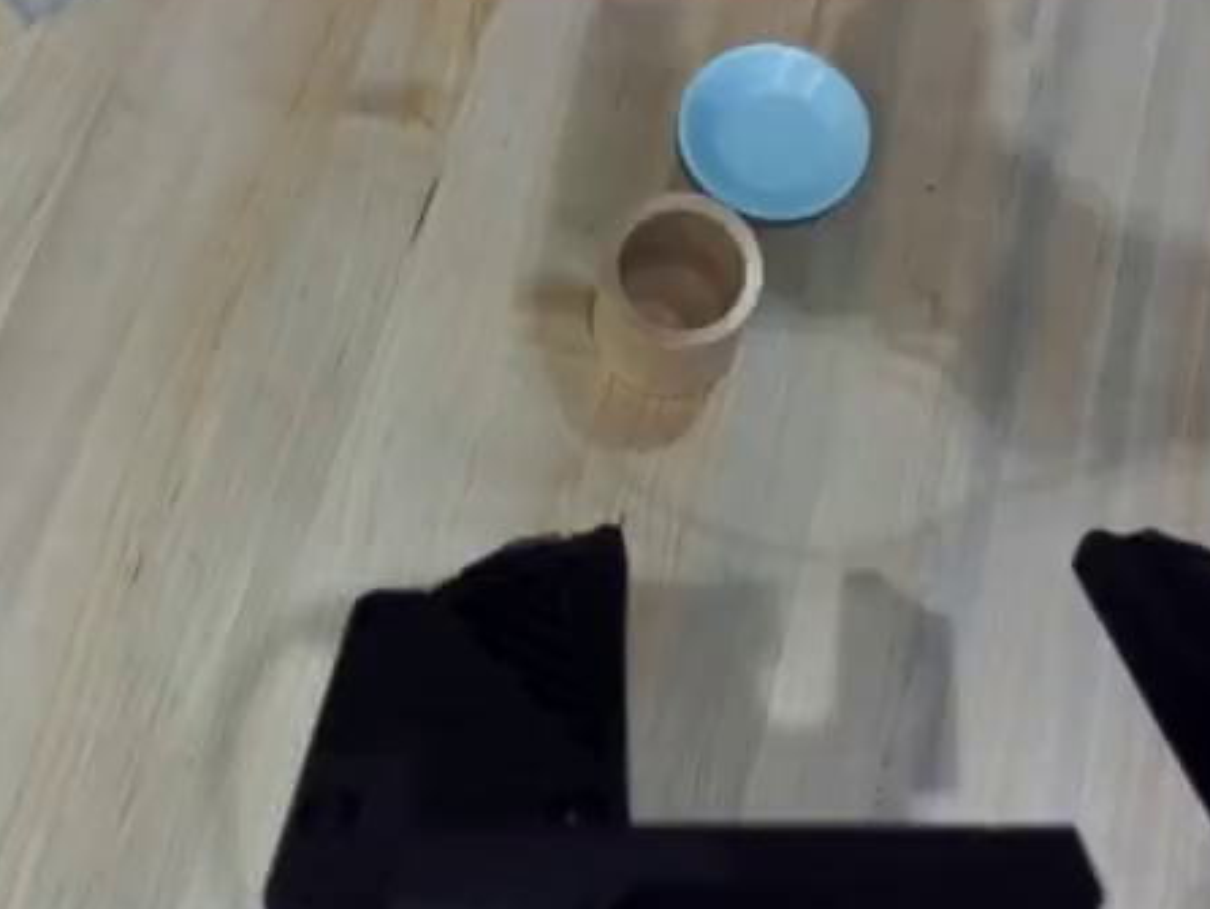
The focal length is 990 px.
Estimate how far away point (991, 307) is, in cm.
40.5
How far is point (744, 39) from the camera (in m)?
0.42
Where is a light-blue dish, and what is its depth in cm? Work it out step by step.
Location: (774, 112)
Opposite edges: (679, 132), (869, 132)
Size in pixels = 869 - 679 = 190 px
Real size ≈ 7.8 cm
Depth = focal length · real size / size in pixels = 990 · 7.8 / 190 = 40.6 cm
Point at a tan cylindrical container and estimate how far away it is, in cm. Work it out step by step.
Location: (682, 275)
Opposite edges: (636, 385), (714, 203)
Size in pixels = √((714 - 636)² + (385 - 203)²) = 198 px
Real size ≈ 7.1 cm
Depth = focal length · real size / size in pixels = 990 · 7.1 / 198 = 35.5 cm
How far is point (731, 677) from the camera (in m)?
0.37
